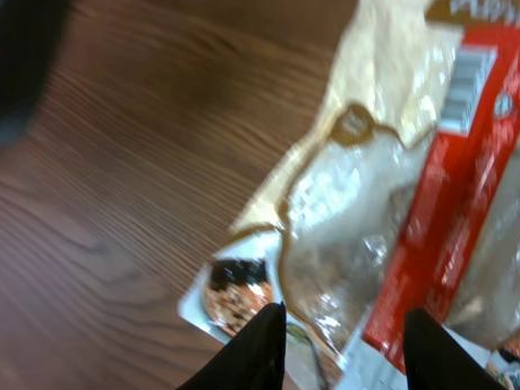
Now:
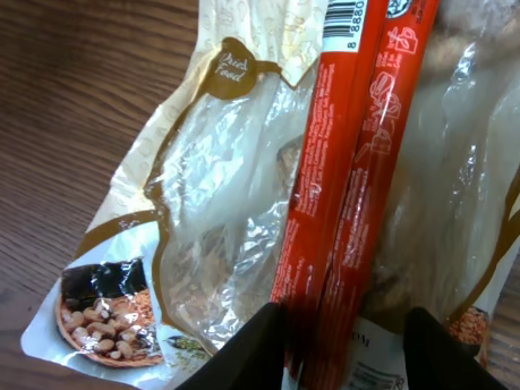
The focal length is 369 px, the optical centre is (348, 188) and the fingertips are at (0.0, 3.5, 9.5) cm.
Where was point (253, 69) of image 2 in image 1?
[370, 128]
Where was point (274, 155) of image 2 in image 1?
[385, 195]
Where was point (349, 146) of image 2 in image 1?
[455, 200]
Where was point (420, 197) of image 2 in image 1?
[497, 241]
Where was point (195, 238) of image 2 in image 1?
[312, 249]
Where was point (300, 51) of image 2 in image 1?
[415, 122]
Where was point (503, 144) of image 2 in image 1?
out of view
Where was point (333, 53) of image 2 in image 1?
[449, 134]
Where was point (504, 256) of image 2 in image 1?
out of view
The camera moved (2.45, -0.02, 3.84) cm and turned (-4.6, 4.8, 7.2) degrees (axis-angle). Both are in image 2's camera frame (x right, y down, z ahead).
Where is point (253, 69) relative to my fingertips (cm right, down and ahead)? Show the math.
In image 1: (370, 128)
Lens distortion: small
Corrected for the turn = (370, 128) rotated by (4.6, -4.8, -7.2) degrees = (330, 97)
Parallax in x = 330 - 253 = 77 px
Pixels from centre = 330 - 348 = -18 px
Depth = (focal length * move right - pixels from centre * move ahead) / parallax = (369 * 2.45 - (-18) * 3.84) / 77 = (904.05 - (-69.12)) / 77 = 973.17 / 77 = 12.6 cm
Right of the camera = (x - centre x) * depth / focal length = (253 - 348) * 12.6 / 369 = -3.2 cm
Down from the camera = (y - centre y) * depth / focal length = (69 - 188) * 12.6 / 369 = -4.1 cm
Offset = (right, down, depth) - fingertips = (-3.2, -4.1, 12.6) - (0.0, 3.5, 9.5) = (-3.2, -7.6, 3.1) cm
Would the fingertips close on that exact spot? no
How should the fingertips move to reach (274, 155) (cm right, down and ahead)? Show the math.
In image 1: (385, 195)
Lens distortion: small
Corrected for the turn = (385, 195) rotated by (4.6, -4.8, -7.2) degrees = (353, 163)
Parallax in x = 353 - 274 = 79 px
Pixels from centre = 353 - 348 = 5 px
Depth = (focal length * move right - pixels from centre * move ahead) / parallax = (369 * 2.45 - 5 * 3.84) / 79 = (904.05 - 19.2) / 79 = 884.85 / 79 = 11.2 cm
Right of the camera = (x - centre x) * depth / focal length = (274 - 348) * 11.2 / 369 = -2.2 cm
Down from the camera = (y - centre y) * depth / focal length = (155 - 188) * 11.2 / 369 = -1.0 cm
Offset = (right, down, depth) - fingertips = (-2.2, -1.0, 11.2) - (0.0, 3.5, 9.5) = (-2.2, -4.5, 1.7) cm
Would the fingertips close on that exact spot? no
